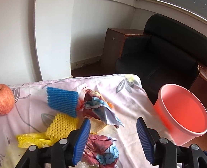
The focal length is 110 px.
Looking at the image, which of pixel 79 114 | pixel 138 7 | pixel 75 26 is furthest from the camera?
pixel 138 7

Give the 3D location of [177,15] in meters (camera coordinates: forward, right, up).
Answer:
(0.849, 0.785, 0.796)

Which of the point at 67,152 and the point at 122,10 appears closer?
the point at 67,152

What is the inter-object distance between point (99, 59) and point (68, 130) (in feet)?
4.215

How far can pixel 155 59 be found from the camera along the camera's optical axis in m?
0.917

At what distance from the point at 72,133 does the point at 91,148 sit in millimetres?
101

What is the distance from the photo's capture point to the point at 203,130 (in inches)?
8.41

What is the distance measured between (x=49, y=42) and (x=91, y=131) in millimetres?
695

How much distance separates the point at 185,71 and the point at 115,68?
0.658 metres

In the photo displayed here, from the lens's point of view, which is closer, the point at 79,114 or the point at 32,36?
the point at 79,114

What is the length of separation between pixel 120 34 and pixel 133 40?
5.83 inches

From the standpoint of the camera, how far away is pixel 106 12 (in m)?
1.046

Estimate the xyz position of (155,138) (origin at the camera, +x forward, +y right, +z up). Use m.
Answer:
(0.073, 0.041, -0.043)

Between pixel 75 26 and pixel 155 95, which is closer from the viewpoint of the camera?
pixel 155 95

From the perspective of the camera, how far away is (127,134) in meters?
0.231

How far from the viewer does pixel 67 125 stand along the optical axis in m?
0.203

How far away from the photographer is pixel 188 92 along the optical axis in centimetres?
34.3

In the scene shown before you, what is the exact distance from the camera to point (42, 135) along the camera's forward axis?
0.173 meters

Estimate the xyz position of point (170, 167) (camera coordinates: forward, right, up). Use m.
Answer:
(0.041, 0.038, -0.047)

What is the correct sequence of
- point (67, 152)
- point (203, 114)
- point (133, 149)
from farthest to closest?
point (203, 114)
point (133, 149)
point (67, 152)

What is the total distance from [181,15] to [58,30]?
3.997 ft

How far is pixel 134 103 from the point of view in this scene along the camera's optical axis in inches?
11.86

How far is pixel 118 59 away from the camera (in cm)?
82.3
